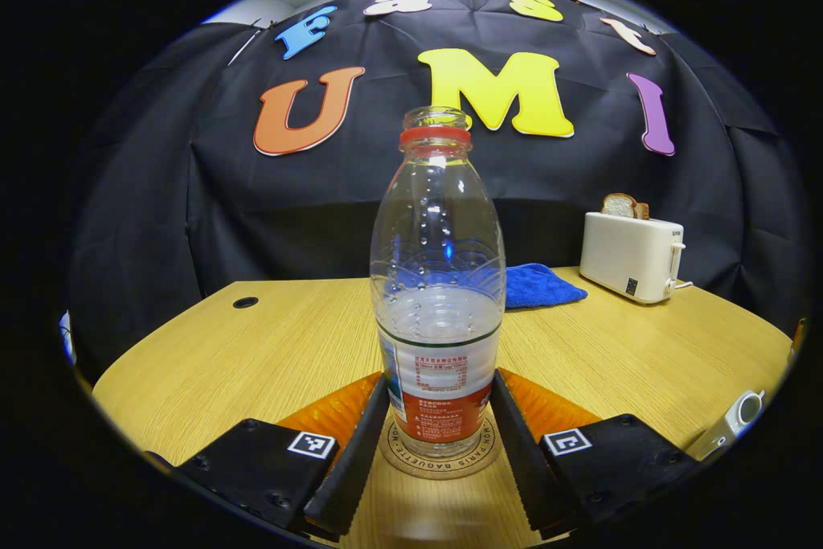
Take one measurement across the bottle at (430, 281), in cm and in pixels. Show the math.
Actual size: about 5.7 cm
Endpoints: (371, 285), (506, 277)
Size in pixels = sqrt((506 - 371)^2 + (285 - 277)^2) = 135 px
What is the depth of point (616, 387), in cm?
16.9
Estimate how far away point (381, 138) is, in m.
0.416
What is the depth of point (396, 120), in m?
0.408
